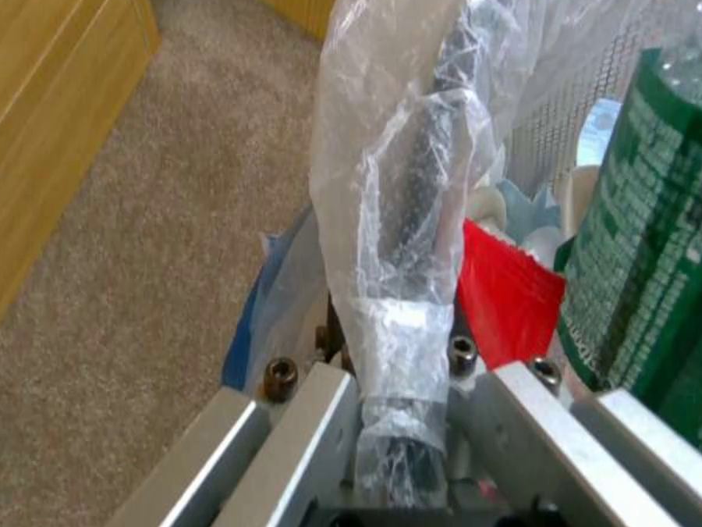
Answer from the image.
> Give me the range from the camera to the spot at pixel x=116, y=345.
29.1 centimetres
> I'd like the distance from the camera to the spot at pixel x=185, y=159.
33.4 centimetres
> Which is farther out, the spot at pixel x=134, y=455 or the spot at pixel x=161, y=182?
the spot at pixel x=161, y=182
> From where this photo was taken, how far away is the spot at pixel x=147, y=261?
30.9 centimetres
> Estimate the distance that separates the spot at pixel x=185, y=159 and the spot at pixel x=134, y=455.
18.6 centimetres
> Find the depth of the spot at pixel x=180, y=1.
36.4 centimetres
